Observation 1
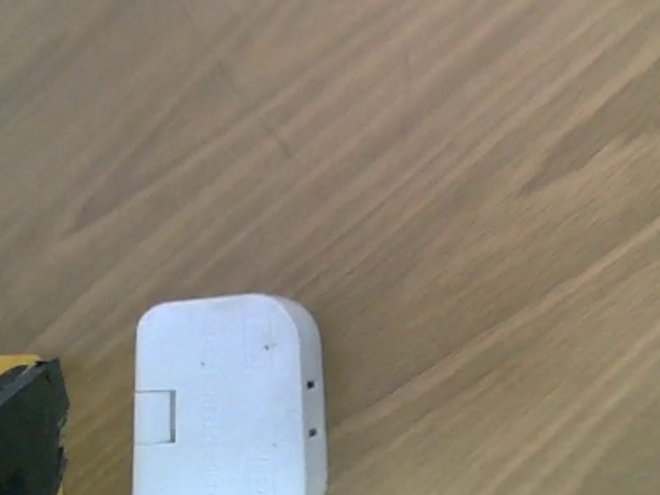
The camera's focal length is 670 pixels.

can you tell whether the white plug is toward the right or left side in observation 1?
Left

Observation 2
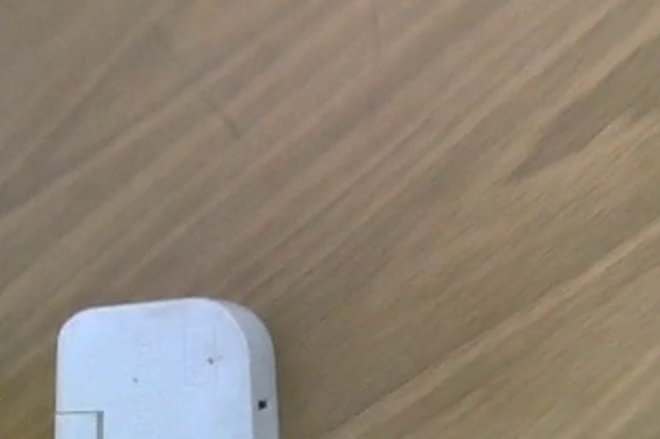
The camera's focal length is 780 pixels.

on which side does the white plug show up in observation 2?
Left

